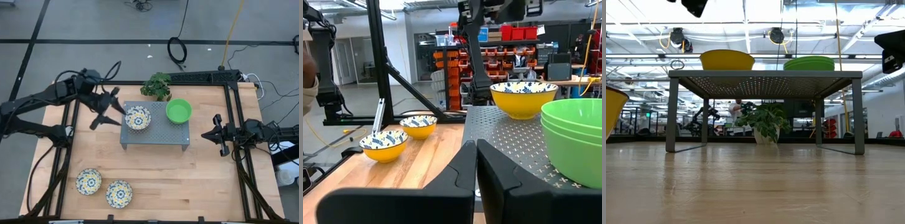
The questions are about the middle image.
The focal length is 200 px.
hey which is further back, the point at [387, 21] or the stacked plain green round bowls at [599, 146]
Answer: The point at [387, 21] is the farther one.
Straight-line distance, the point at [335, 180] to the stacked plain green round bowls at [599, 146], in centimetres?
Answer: Roughly 49.6 centimetres.
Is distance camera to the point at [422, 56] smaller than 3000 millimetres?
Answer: no
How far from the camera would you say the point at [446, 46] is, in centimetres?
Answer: It's about 290.6 centimetres away.
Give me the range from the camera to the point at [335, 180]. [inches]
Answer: It's 17.7 inches away.
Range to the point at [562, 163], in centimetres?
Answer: 18.5 centimetres.
